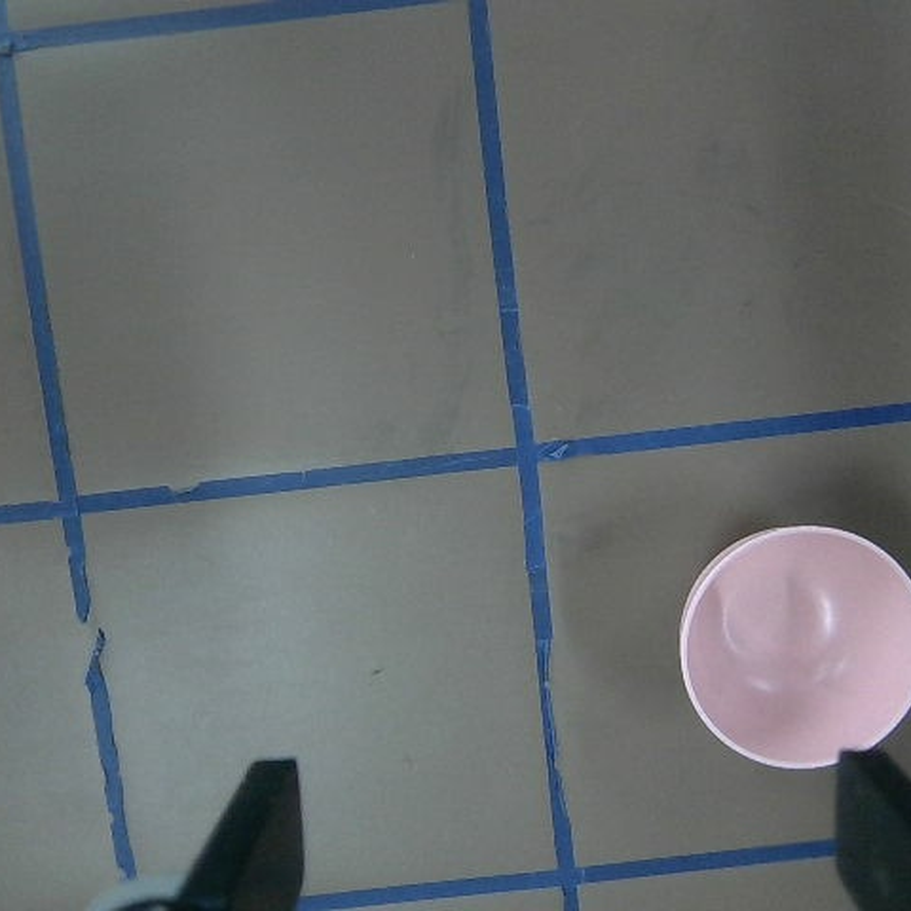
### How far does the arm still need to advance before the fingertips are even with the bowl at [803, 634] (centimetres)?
30.0cm

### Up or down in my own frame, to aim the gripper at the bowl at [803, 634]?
down

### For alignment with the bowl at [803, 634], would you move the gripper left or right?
right

